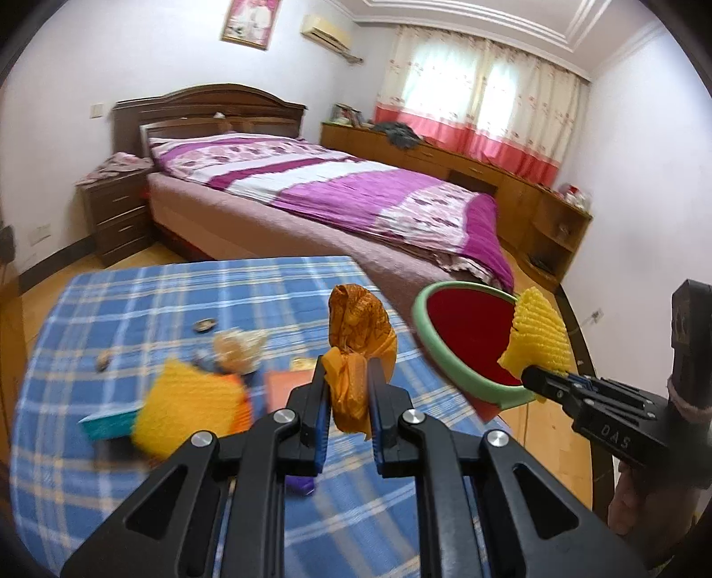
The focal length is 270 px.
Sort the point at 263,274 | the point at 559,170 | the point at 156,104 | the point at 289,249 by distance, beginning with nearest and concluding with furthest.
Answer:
the point at 263,274 < the point at 289,249 < the point at 156,104 < the point at 559,170

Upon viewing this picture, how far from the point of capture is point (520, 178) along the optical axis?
7.525ft

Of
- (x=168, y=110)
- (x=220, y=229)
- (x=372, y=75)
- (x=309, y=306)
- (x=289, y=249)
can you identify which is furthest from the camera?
(x=372, y=75)

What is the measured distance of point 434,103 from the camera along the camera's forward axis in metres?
2.660

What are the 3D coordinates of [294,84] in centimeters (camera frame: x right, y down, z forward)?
(-62.9, -226.9, 226.7)

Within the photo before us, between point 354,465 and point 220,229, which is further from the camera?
point 220,229

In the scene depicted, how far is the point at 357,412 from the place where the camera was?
91 mm

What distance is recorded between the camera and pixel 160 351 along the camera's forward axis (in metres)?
0.261

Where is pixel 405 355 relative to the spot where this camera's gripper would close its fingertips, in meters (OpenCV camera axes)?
(0.069, 0.045, 0.217)

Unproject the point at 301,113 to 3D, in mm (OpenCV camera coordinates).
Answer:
(-582, -2026, 2540)

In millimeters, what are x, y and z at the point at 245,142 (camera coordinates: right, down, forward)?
(-847, -1194, 1797)

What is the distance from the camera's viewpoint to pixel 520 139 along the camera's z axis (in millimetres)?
2374

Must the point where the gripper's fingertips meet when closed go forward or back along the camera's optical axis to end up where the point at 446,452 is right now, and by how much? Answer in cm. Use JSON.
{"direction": "back", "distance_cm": 7.2}

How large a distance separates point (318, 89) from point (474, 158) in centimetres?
206.1

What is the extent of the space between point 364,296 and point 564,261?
2627 mm

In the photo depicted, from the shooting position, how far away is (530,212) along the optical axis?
2266 millimetres

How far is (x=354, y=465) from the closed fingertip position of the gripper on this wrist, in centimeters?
14.6

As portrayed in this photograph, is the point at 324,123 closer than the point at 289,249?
No

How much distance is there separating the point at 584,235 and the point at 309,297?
7.959 feet

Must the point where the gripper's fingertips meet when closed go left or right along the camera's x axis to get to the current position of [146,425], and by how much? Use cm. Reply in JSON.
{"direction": "left", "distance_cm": 14.9}

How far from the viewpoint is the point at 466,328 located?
51.7 cm

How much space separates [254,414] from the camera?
235 millimetres

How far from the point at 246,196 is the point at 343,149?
8.265 ft

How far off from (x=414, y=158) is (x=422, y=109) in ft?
2.539

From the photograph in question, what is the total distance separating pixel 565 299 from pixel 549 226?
78.2 centimetres

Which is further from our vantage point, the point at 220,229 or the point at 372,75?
the point at 372,75

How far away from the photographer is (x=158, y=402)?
0.155 meters
